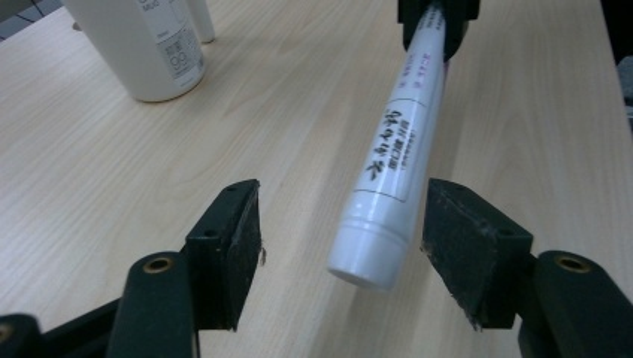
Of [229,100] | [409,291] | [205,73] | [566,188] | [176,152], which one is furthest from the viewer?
[205,73]

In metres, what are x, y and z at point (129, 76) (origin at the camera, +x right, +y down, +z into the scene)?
(-0.141, -0.077, 0.243)

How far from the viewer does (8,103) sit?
28.6 centimetres

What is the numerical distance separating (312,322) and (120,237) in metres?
0.12

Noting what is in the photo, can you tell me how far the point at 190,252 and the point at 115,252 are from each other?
0.469 ft

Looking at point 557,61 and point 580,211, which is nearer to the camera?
point 580,211

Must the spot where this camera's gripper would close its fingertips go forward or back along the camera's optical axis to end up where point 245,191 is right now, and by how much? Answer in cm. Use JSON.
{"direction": "back", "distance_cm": 2.3}

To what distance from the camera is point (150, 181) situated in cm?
21.1

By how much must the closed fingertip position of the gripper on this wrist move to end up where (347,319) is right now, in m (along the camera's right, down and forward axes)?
(0.004, 0.056, 0.033)

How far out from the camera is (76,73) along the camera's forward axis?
0.31m

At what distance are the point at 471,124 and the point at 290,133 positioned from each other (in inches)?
4.76

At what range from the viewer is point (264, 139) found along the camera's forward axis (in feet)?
0.73

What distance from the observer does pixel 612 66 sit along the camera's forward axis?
0.769 feet

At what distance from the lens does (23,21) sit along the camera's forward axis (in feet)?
4.18

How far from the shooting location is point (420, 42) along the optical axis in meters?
0.16

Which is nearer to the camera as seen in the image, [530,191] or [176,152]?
[530,191]

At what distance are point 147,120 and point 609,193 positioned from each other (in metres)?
0.30

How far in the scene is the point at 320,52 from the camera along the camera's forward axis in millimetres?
284

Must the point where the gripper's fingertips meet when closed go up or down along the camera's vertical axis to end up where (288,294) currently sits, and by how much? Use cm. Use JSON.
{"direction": "down", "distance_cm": 4.8}

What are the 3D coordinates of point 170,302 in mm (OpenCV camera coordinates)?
(-26, 22, 56)

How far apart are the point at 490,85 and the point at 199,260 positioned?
24.0 cm

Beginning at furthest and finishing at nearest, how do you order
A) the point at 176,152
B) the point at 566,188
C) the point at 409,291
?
1. the point at 176,152
2. the point at 566,188
3. the point at 409,291

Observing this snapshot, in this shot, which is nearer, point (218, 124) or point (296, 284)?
point (296, 284)

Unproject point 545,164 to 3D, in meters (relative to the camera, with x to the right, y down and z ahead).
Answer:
(0.134, -0.008, 0.188)

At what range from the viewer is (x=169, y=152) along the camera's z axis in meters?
0.23

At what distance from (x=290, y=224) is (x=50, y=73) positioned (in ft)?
1.00

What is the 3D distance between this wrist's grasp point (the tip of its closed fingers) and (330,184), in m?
0.08
